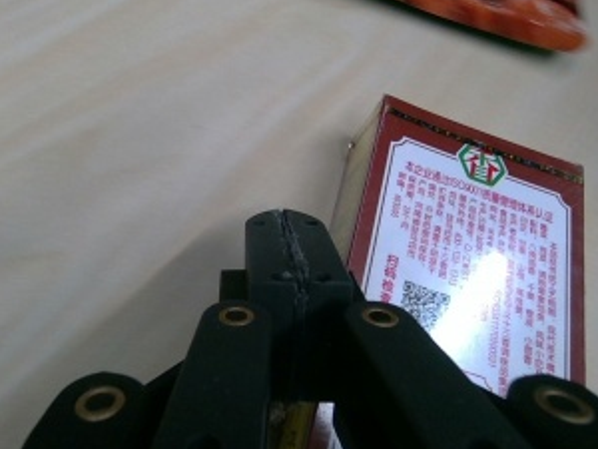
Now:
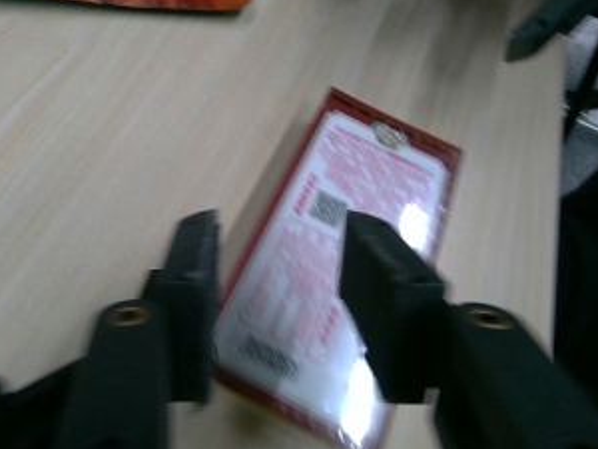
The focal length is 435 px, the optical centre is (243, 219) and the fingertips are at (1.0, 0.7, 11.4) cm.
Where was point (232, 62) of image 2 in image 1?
[539, 123]
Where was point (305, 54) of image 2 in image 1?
out of view
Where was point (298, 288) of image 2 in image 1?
out of view
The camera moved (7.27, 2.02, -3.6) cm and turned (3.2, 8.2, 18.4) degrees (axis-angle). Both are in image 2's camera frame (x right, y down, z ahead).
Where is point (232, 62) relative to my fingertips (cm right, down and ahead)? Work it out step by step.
In image 1: (539, 123)
Lens distortion: small
Without the rotation = (539, 123) rotated by (-3.2, -8.2, -18.4) degrees = (416, 83)
Disparity in x = 416 - 232 = 184 px
Pixels from centre = 416 - 243 = 173 px
Depth = (focal length × move right - pixels from centre × move ahead) / disparity = (435 × 7.27 - 173 × (-3.6)) / 184 = (3162.45 - (-622.8)) / 184 = 3785.25 / 184 = 20.6 cm
Right of the camera = (x - centre x) × depth / focal length = (232 - 243) × 20.6 / 435 = -0.5 cm
Down from the camera = (y - centre y) × depth / focal length = (62 - 219) × 20.6 / 435 = -7.4 cm
Offset = (right, down, depth) - fingertips = (-0.5, -7.4, 20.6) - (1.0, 0.7, 11.4) = (-1.5, -8.1, 9.2) cm
Is that point where the fingertips would close? no
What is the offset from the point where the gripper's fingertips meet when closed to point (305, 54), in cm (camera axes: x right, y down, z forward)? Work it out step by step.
In image 1: out of view, so can't triangulate
Estimated depth ≈ 21.2 cm
Right of the camera = (x - centre x) × depth / focal length = (305 - 243) × 21.2 / 435 = 3.0 cm
Down from the camera = (y - centre y) × depth / focal length = (54 - 219) × 21.2 / 435 = -8.0 cm
Offset = (right, down, depth) - fingertips = (3.0, -8.0, 21.2) - (1.0, 0.7, 11.4) = (2.0, -8.7, 9.8) cm
Is that point where the fingertips would close? no
